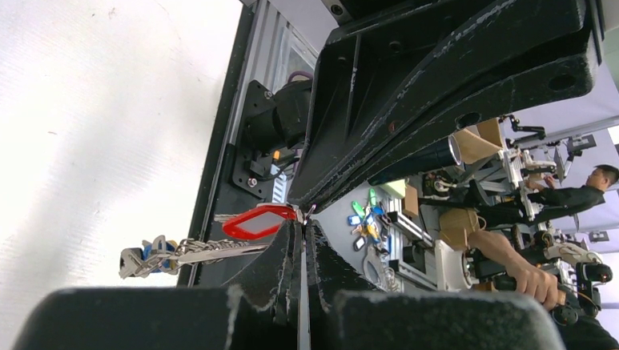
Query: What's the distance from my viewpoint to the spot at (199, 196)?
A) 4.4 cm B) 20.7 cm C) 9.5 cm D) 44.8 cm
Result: D
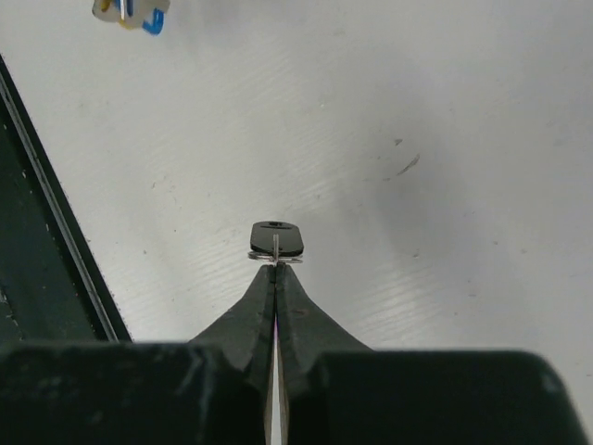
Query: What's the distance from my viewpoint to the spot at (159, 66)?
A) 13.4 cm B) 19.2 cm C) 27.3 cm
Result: C
